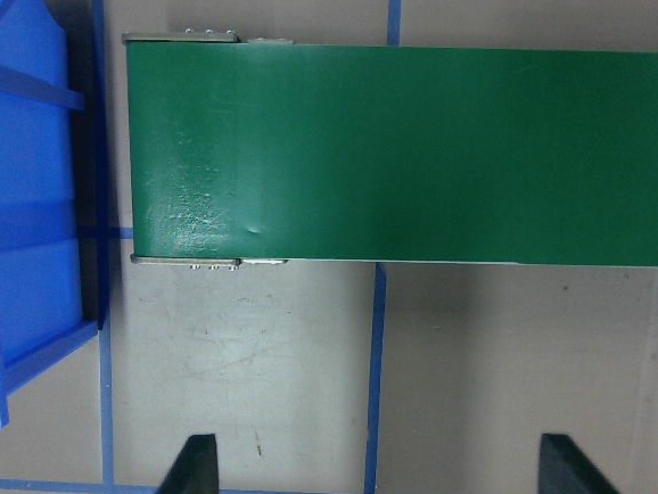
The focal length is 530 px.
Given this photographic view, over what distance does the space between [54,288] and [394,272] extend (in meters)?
0.273

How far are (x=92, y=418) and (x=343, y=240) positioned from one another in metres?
0.290

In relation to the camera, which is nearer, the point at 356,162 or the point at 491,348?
the point at 356,162

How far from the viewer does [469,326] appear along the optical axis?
458mm

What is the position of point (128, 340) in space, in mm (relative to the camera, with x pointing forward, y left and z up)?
(468, 176, -83)

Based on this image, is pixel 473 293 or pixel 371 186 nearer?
pixel 371 186

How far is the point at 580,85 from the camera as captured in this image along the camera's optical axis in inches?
14.36

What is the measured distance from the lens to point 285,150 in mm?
376

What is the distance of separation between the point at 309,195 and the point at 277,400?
0.654ft

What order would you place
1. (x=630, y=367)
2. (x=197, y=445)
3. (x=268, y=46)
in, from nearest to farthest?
(x=197, y=445)
(x=268, y=46)
(x=630, y=367)

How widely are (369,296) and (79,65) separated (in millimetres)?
307

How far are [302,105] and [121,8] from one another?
186mm

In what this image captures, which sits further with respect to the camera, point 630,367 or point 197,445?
point 630,367

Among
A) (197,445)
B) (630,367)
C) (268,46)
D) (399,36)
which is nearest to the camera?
(197,445)

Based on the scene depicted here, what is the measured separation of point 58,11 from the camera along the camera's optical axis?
1.423 feet

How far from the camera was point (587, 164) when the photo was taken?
0.371 metres

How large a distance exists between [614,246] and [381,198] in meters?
0.171

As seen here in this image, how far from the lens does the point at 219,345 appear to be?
46.6 centimetres

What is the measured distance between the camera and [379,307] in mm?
458

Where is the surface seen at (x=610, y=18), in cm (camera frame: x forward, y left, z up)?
(42.3, -22.8, 18.5)

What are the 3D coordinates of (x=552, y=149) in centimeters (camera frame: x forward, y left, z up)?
(37.0, -15.8, 6.9)

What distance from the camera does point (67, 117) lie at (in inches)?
16.84

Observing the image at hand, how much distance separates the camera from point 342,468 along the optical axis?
1.566 ft
